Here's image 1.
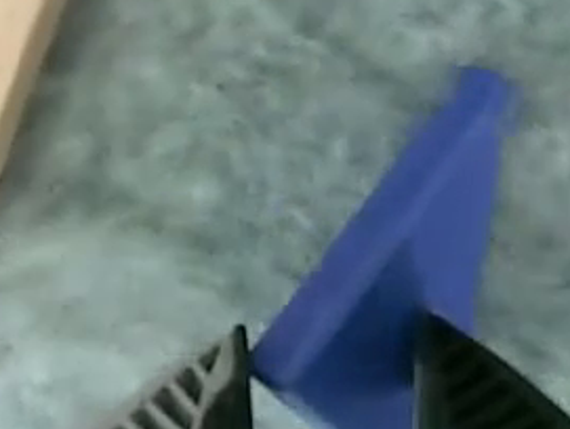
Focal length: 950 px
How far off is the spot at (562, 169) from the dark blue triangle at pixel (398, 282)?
0.027 metres.

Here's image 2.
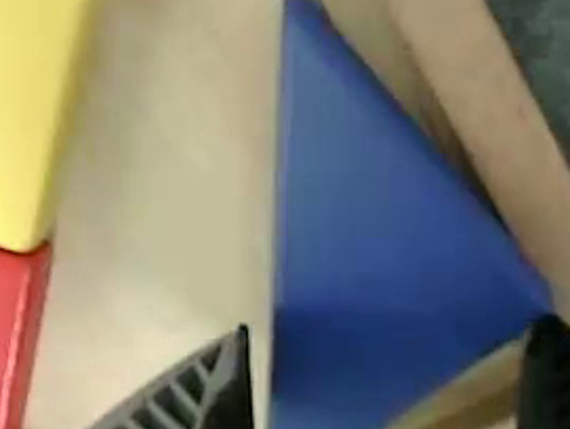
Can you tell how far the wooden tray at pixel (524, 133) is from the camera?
0.107 metres.

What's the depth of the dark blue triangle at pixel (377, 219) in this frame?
0.107 metres.

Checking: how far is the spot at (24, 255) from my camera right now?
0.114 metres.

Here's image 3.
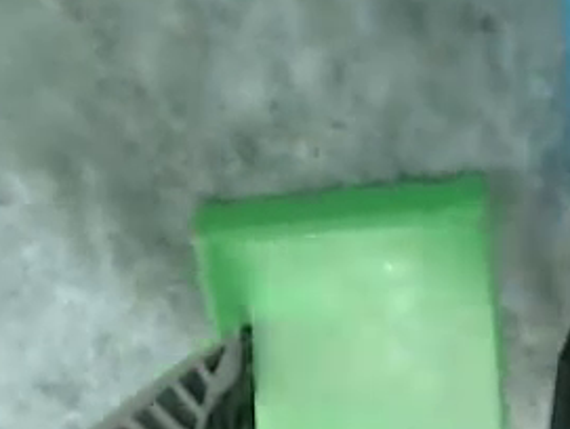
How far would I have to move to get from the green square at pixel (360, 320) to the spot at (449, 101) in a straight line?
0.028 metres.

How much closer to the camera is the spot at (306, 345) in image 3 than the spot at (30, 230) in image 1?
0.020 metres.

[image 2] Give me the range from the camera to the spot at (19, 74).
0.105 metres.

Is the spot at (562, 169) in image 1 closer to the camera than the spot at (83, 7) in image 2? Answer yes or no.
No.

